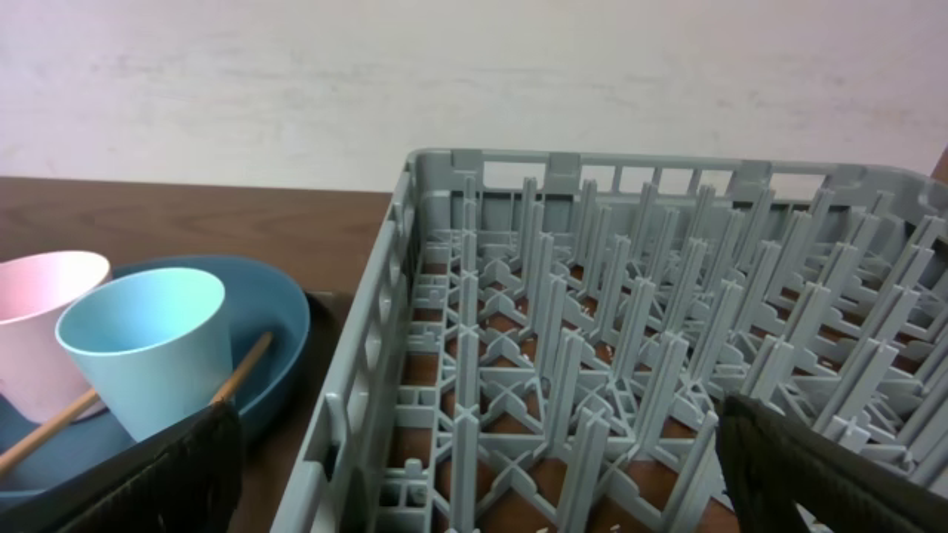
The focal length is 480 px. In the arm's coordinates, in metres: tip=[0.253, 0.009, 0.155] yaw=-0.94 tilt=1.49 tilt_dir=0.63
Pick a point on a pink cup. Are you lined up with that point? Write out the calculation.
Pink cup: pixel (48, 279)
Spot straight below the gripper: below the picture
Gap right in the picture ≈ -0.259 m
Gap up in the picture ≈ 0.184 m
Picture right, in the arm's axes = (cos(yaw), sin(yaw)) = (cos(-0.94), sin(-0.94)) = (0.590, -0.808)
Picture up, in the arm's axes = (-sin(yaw), cos(yaw)) = (0.808, 0.590)
Move = gap right * picture right + gap up * picture up = -0.259 * (0.590, -0.808) + 0.184 * (0.808, 0.590) = (-0.004, 0.318) m
Goal = tip + move = (0.253, 0.009) + (-0.004, 0.318) = (0.249, 0.327) m
Length of the move = sqrt((-0.004)^2 + 0.318^2) = 0.318 m
Lined up (within 0.02 m)? 0.318 >= 0.02, so no
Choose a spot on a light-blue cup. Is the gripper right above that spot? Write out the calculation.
Light-blue cup: pixel (142, 333)
Spot straight below the gripper: below the picture
Gap right in the picture ≈ -0.192 m
Gap up in the picture ≈ 0.159 m
Picture right, in the arm's axes = (cos(yaw), sin(yaw)) = (cos(-0.94), sin(-0.94)) = (0.590, -0.808)
Picture up, in the arm's axes = (-sin(yaw), cos(yaw)) = (0.808, 0.590)
Move = gap right * picture right + gap up * picture up = -0.192 * (0.590, -0.808) + 0.159 * (0.808, 0.590) = (0.015, 0.249) m
Goal = tip + move = (0.253, 0.009) + (0.015, 0.249) = (0.268, 0.258) m
Length of the move = sqrt(0.015^2 + 0.249^2) = 0.249 m
Lined up (within 0.02 m)? 0.249 >= 0.02, so no
